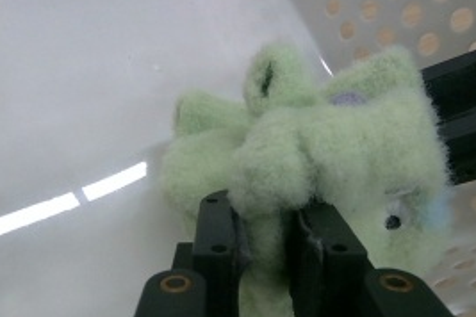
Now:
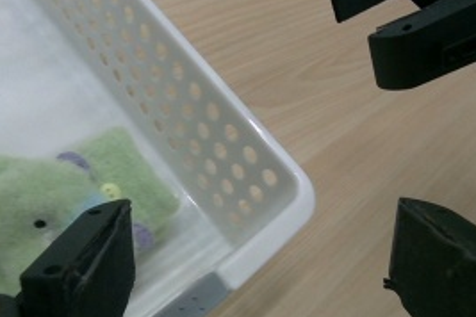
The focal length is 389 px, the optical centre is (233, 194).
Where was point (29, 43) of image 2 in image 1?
out of view
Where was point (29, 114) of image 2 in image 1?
[224, 35]
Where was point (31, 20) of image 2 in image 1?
out of view
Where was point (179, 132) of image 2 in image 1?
hidden
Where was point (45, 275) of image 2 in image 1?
on the gripper
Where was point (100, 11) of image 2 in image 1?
out of view
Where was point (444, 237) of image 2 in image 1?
on the gripper
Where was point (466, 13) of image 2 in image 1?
moved
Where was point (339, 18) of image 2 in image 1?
moved
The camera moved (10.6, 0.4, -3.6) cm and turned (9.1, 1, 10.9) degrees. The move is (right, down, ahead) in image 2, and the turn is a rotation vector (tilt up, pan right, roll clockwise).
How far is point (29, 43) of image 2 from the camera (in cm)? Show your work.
Same point in image 1: out of view, so can't triangulate
Depth ~ 26.4 cm
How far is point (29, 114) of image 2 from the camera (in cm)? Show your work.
Same point in image 1: (224, 35)
Lens distortion: small
With the camera's turn undone = (224, 35) rotated by (-9.1, -1, -10.9) degrees = (195, 108)
Disparity in x = 195 - 29 = 166 px
Pixels from centre = 195 - 233 = -38 px
Depth = (focal length * move right - pixels from centre * move ahead) / disparity = (389 * 10.6 - (-38) * (-3.6)) / 166 = (4123.4 - 136.8) / 166 = 3986.6 / 166 = 24.0 cm
